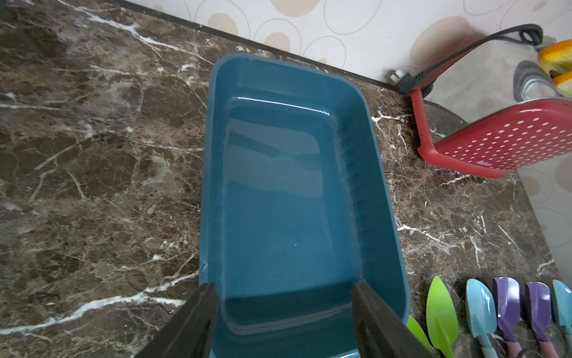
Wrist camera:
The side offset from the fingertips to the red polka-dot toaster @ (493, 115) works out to 34.6 cm to the right.
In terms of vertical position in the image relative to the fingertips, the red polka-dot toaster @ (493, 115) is further up.
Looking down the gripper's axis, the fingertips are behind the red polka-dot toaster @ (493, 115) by 27.5 cm.
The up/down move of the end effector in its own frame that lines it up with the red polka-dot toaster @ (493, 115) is 2.7 cm up.
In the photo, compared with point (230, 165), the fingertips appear lower.
